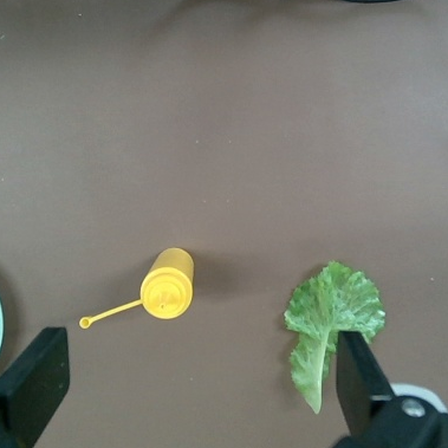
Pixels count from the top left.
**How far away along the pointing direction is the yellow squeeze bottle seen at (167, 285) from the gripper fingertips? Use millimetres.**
Roughly 243 mm ahead of the tips.

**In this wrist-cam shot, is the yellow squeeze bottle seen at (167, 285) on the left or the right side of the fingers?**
The yellow squeeze bottle seen at (167, 285)? left.

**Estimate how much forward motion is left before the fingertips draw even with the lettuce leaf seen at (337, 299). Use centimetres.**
About 38.0 cm along the axis.

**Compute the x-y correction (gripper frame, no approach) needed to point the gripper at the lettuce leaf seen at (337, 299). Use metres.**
The alignment correction needed for the lettuce leaf seen at (337, 299) in gripper coordinates is 0.137 m to the right and 0.138 m down.

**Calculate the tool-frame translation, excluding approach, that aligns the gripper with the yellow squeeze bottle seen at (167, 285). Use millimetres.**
Move 50 mm to the left and 69 mm down.

